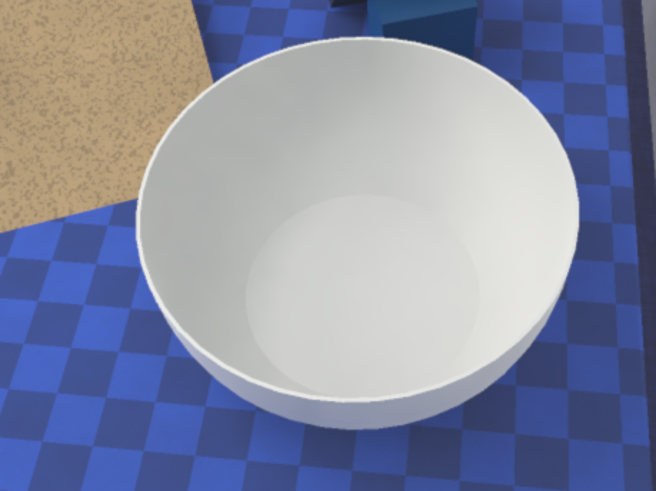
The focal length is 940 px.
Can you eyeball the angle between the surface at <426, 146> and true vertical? roughly 31 deg
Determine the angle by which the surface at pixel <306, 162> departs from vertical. roughly 37 deg
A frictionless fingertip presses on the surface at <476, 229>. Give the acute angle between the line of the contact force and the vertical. roughly 44 deg
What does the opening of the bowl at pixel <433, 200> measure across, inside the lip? roughly 17 cm
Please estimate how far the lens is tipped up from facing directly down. roughly 32 deg
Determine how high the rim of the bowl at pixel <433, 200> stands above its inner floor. roughly 8 cm
